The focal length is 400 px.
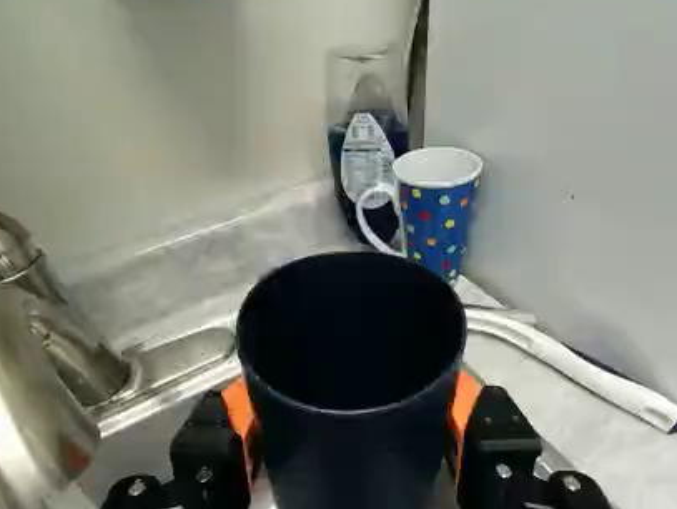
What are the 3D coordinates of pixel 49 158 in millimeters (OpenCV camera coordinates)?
(-264, -86, 384)

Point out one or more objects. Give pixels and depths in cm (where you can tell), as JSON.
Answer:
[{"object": "cup", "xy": [351, 464]}, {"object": "running tap", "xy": [4, 410], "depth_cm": 15.4}]

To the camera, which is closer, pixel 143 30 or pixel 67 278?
pixel 143 30

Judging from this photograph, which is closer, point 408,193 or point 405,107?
point 408,193

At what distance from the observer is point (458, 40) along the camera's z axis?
0.405 m

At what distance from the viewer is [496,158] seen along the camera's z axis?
40.1cm

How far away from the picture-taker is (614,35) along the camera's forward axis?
0.280 m

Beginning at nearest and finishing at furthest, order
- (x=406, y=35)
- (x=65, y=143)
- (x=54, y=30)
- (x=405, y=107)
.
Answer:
1. (x=54, y=30)
2. (x=65, y=143)
3. (x=405, y=107)
4. (x=406, y=35)

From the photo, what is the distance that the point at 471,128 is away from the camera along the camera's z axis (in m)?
0.421

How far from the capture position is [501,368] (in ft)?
1.227

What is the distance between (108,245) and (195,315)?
0.119 metres

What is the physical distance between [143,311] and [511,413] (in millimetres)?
444

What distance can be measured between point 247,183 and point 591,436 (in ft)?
1.420

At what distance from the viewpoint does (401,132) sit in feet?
1.459

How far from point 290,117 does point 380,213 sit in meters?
0.150

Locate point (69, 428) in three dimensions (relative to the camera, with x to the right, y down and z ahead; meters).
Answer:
(-0.109, 0.071, 0.159)

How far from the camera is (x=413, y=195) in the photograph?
396 mm

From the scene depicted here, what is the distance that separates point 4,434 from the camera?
151mm
